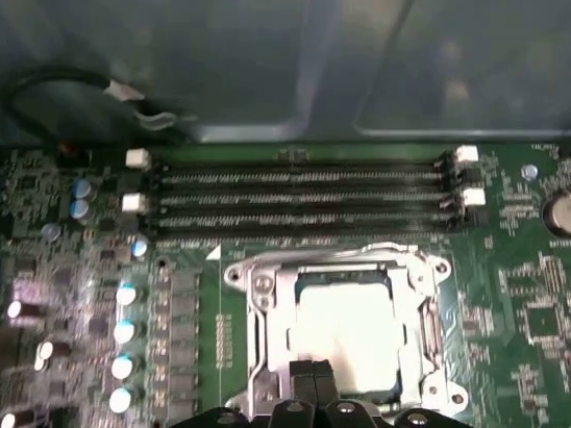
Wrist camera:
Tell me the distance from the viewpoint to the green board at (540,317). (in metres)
about 0.187 m
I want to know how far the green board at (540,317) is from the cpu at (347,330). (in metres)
about 0.092 m
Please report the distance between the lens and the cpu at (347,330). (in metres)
about 0.173 m
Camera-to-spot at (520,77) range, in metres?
about 0.156 m
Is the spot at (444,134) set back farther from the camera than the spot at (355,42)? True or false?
true
